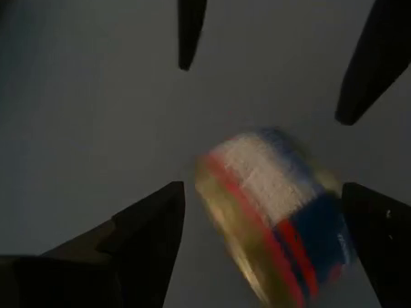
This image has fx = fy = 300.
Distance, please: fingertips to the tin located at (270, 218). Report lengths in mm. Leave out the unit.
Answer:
8
